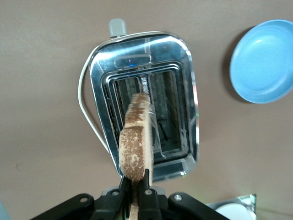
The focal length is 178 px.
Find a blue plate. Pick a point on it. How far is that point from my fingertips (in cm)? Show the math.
Where the fingertips would meet: pixel (136, 178), depth ~ 16.4 cm
Blue plate: pixel (265, 62), depth ~ 44.4 cm
Forward = object depth - fingertip depth = 44.4 - 16.4 = 28.0 cm
Right of the fingertips ~ 30.8 cm
Down from the fingertips ~ -18.8 cm
Distance = sqrt(forward**2 + right**2 + down**2) = sqrt(28.0**2 + 30.8**2 + (-18.8)**2) = 45.7 cm
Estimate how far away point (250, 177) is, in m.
0.571
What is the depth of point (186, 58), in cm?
25.0
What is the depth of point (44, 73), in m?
0.405
